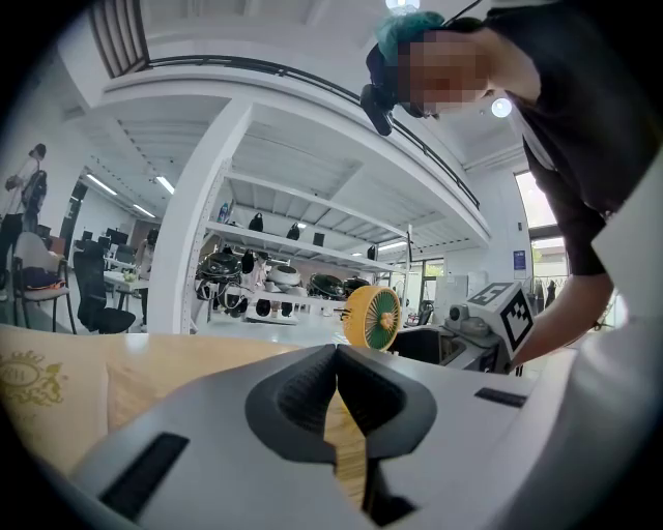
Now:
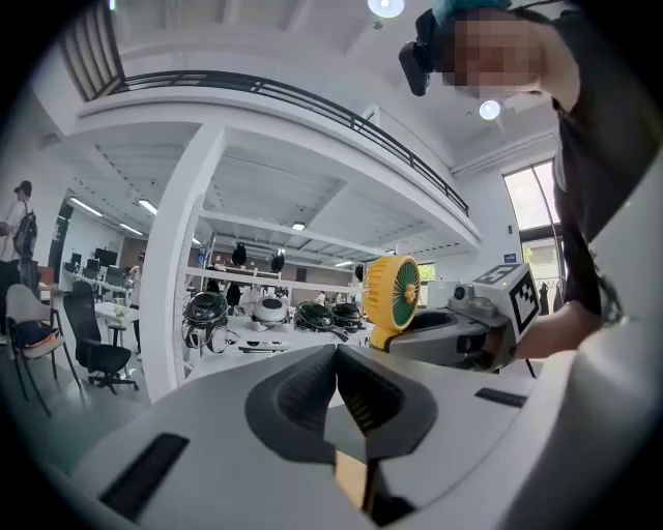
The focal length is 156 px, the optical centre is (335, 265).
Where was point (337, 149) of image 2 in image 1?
[356, 131]
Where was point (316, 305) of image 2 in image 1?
[329, 276]
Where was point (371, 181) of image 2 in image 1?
[387, 163]
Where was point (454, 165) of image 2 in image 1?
[466, 161]
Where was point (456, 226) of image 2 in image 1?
[467, 218]
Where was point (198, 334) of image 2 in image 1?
[210, 288]
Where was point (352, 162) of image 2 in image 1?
[370, 143]
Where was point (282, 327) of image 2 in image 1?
[295, 291]
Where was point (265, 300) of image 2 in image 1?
[280, 266]
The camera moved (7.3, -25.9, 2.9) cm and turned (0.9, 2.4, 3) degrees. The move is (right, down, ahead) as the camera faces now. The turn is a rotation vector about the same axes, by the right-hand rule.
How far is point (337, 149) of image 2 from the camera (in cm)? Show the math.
In image 1: (356, 131)
Lens distortion: too large to triangulate
Depth by eye ≈ 135.9 cm
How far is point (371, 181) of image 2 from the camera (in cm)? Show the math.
In image 1: (387, 163)
Lens distortion: too large to triangulate
Depth by eye ≈ 160.8 cm
